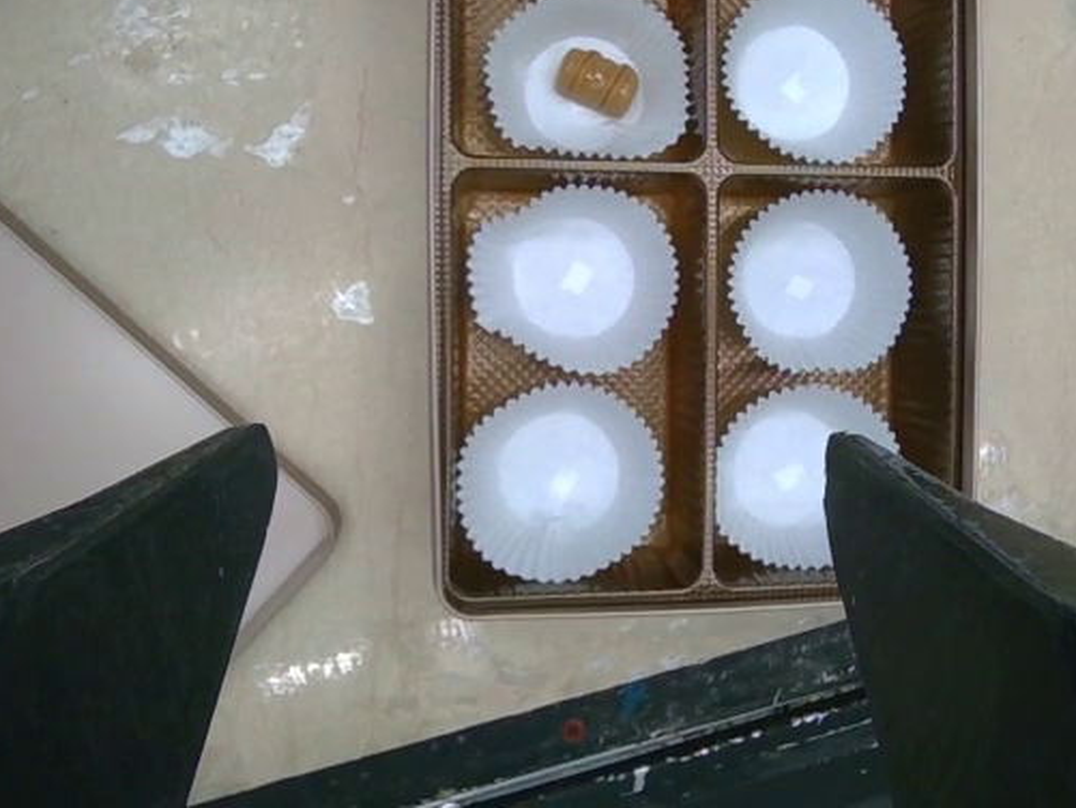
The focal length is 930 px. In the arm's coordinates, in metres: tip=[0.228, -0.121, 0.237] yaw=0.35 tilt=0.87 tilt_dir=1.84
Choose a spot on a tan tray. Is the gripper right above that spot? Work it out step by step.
Tan tray: at (722, 175)
Going straight down, the gripper lands at: (512, 372)
Gap right in the picture ≈ 0.075 m
Gap up in the picture ≈ 0.074 m
Picture right, in the arm's axes = (cos(yaw), sin(yaw)) = (cos(0.35), sin(0.35)) = (0.939, 0.343)
Picture up, in the arm's axes = (-sin(yaw), cos(yaw)) = (-0.343, 0.939)
Move = gap right × picture right + gap up × picture up = 0.075 × (0.939, 0.343) + 0.074 × (-0.343, 0.939) = (0.045, 0.095) m
New position = tip + move = (0.228, -0.121) + (0.045, 0.095) = (0.273, -0.026) m
Distance to move = √(0.045² + 0.095²) = 0.105 m
Lined up (within 0.02 m)? 0.105 ≥ 0.02, so no
